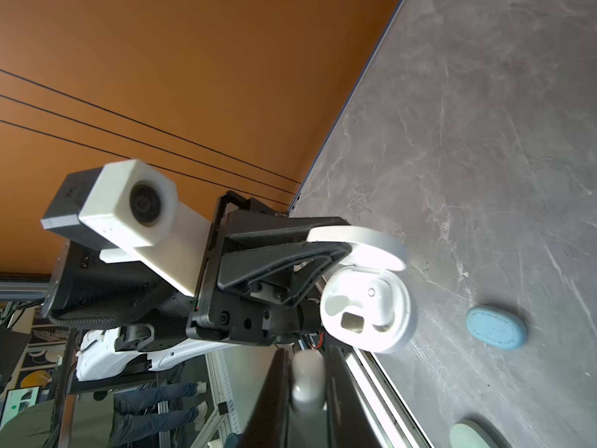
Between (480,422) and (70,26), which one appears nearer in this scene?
(480,422)

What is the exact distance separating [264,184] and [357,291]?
0.57 m

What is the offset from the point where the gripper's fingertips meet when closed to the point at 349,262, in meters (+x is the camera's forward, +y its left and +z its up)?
(0.055, -0.028, 0.027)

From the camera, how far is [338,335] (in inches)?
5.55

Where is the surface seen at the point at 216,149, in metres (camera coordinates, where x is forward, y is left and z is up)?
(0.571, 0.182, 0.159)

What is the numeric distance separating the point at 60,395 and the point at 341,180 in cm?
55.6

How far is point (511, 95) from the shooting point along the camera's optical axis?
12.99 inches

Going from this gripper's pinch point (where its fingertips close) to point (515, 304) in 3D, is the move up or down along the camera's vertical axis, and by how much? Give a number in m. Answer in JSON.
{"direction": "down", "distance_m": 0.043}

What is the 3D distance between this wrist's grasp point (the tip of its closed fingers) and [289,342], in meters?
0.37

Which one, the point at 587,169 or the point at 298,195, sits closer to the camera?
the point at 587,169

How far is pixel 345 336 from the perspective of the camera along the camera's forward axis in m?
0.14

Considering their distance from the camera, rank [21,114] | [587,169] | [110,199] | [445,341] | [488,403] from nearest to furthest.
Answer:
[110,199] < [587,169] < [488,403] < [445,341] < [21,114]

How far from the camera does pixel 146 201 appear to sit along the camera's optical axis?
0.13 m

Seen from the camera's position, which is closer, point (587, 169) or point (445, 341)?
point (587, 169)

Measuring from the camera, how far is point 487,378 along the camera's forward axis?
30.7cm

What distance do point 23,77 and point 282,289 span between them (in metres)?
0.52

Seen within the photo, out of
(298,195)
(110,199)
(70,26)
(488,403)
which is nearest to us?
(110,199)

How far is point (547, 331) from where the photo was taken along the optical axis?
27.1 cm

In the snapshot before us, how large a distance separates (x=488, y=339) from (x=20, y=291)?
0.82 metres

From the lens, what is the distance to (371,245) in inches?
4.46

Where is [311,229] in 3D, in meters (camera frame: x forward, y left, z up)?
(0.146, -0.008, -0.003)

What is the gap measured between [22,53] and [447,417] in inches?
30.17

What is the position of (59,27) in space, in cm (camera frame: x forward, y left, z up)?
(37.4, 34.8, 26.9)

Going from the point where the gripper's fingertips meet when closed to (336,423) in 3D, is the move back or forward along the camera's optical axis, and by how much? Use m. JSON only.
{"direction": "back", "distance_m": 0.034}

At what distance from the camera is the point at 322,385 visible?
8.3cm

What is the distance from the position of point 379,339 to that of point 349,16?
62.2 centimetres

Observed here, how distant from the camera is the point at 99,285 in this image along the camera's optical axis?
0.603 ft
